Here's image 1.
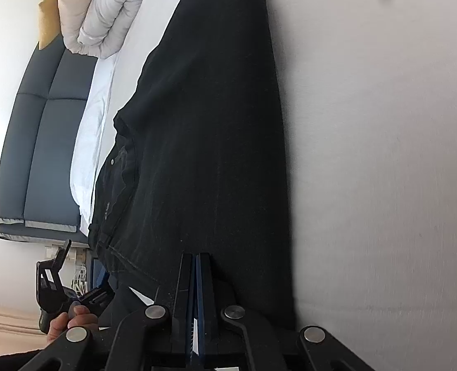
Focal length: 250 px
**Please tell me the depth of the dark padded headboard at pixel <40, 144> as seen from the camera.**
132.2 centimetres

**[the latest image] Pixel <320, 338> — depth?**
6.3 centimetres

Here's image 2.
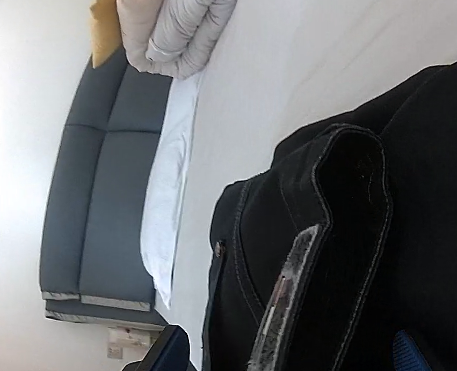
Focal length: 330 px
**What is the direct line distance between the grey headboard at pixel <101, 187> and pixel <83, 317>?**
64.1 centimetres

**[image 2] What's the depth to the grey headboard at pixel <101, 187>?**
164.5 centimetres

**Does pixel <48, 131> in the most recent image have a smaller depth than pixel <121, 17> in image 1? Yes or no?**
No

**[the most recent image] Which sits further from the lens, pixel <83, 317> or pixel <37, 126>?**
Pixel <37, 126>

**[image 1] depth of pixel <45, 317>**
25.5 centimetres

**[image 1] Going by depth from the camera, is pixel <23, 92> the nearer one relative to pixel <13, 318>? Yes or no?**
No

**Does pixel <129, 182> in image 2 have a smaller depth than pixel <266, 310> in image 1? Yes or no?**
No

